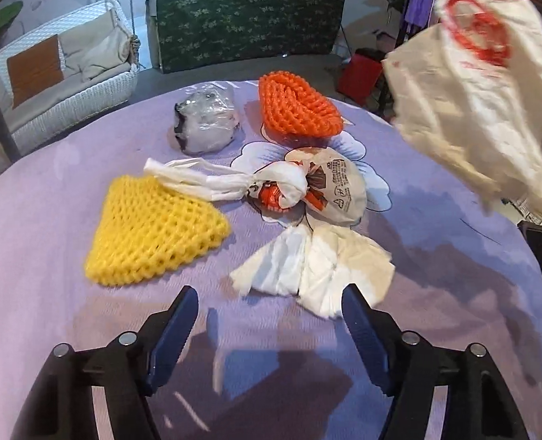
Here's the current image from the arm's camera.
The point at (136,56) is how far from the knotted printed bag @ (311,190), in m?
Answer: It's about 1.180 m.
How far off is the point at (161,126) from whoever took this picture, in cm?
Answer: Somewhere near 22.7 cm.
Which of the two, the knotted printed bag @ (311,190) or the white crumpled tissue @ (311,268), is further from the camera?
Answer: The knotted printed bag.
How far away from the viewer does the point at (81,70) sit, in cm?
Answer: Close to 82.4 cm.
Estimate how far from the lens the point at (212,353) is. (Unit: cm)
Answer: 12.7 cm or so.
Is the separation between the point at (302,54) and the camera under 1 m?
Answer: No.
